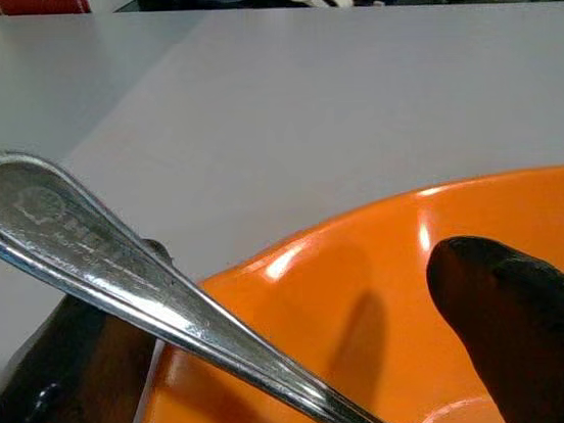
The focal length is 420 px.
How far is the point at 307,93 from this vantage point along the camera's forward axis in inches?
12.46

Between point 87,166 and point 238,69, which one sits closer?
point 87,166

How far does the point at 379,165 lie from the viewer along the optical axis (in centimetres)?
23.8

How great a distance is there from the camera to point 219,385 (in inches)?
3.71

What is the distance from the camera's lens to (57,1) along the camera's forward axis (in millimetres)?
557

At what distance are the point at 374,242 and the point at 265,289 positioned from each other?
0.039 m

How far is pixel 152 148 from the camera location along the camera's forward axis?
0.262 metres

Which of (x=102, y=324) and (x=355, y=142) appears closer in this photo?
(x=102, y=324)

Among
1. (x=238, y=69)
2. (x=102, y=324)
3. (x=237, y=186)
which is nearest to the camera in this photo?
(x=102, y=324)

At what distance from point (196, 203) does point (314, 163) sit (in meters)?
0.072

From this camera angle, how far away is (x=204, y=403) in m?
0.092

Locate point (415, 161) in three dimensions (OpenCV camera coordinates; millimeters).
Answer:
(76, -28, 240)

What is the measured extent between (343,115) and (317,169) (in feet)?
0.218

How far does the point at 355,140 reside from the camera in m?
0.259

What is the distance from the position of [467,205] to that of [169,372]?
103mm

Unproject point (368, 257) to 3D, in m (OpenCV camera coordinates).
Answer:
(0.027, 0.015, 0.129)

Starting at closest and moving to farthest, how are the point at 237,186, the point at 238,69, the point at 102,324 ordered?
the point at 102,324
the point at 237,186
the point at 238,69

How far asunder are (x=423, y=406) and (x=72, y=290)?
0.341 feet

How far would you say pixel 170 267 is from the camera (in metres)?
0.078

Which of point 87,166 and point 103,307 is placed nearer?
point 103,307

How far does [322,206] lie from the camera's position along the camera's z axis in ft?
0.693

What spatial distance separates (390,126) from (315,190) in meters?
0.086

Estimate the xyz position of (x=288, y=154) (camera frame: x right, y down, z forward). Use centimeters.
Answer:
(0.4, -3.4, 25.0)
